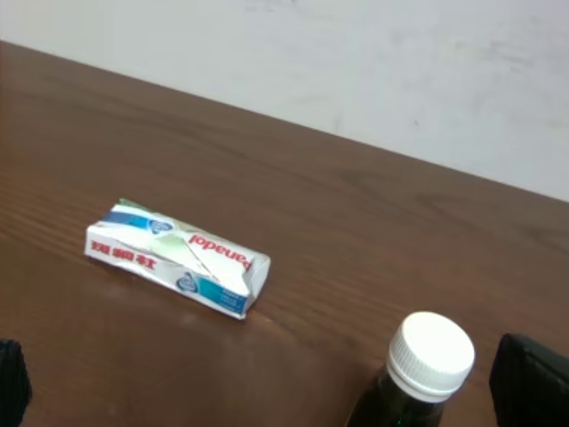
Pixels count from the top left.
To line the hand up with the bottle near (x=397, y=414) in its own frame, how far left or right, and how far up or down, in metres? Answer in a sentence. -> To center the bottle near (x=397, y=414) on the tool axis, the gripper moves 0.059 m right and 0.091 m down.
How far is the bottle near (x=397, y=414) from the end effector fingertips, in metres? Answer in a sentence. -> The bottle near (x=397, y=414) is located 0.125 m from the end effector's fingertips.
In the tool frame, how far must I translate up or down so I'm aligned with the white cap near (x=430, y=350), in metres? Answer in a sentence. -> The up/down move of the end effector in its own frame that lines it up with the white cap near (x=430, y=350) is 0.063 m down.
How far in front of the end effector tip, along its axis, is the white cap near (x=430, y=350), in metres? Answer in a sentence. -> Ignoring sideways offset, the white cap near (x=430, y=350) is ahead of the fingertips along the gripper's pointing direction by 0.067 m.
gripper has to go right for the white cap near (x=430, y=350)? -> Yes.
